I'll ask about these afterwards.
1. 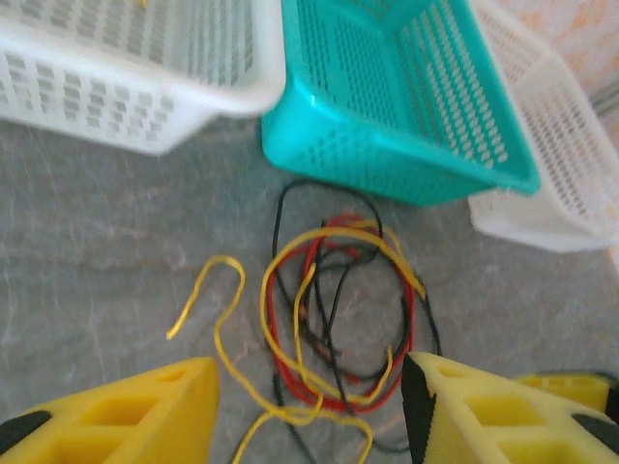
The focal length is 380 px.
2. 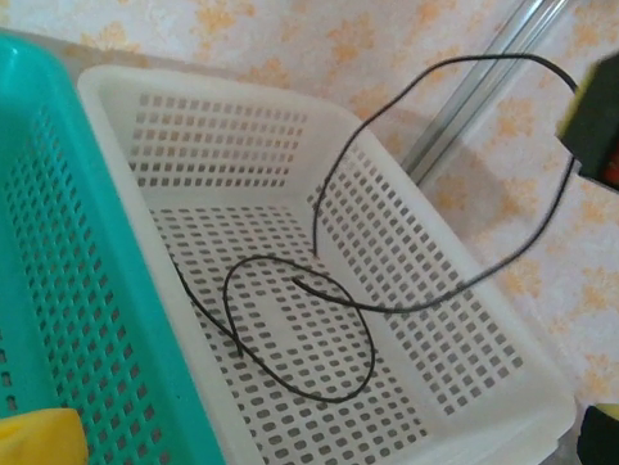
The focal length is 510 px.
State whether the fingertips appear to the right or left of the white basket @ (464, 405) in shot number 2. left
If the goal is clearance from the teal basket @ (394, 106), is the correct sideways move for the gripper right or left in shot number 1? left
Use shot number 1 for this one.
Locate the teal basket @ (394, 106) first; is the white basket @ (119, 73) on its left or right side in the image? left
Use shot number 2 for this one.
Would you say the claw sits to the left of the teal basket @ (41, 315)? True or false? False.
